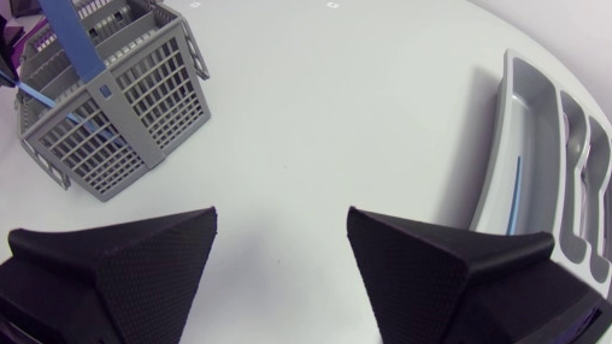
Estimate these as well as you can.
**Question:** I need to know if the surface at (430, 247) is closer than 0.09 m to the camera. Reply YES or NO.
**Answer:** YES

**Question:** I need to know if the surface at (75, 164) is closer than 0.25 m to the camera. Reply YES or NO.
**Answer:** YES

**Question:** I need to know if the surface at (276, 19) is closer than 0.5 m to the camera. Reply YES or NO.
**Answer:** YES

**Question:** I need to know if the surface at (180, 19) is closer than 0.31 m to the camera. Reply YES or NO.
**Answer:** YES

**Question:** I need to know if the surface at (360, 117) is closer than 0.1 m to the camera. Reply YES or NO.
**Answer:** NO

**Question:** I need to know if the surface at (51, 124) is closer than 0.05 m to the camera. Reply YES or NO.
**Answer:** NO

